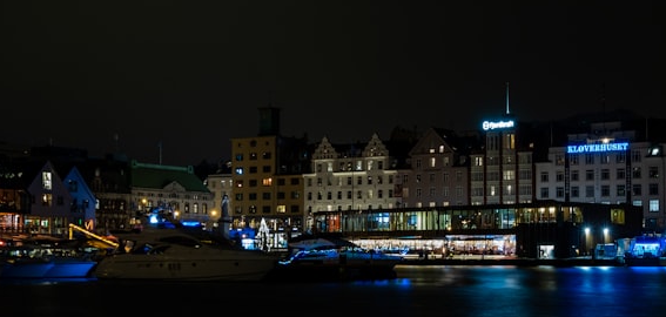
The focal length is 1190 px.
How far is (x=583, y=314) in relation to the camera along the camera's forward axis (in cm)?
5668

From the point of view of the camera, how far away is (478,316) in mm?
55361

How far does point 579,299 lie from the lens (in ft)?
225

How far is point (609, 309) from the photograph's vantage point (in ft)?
197

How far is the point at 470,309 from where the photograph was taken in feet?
198

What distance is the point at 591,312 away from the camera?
5744cm
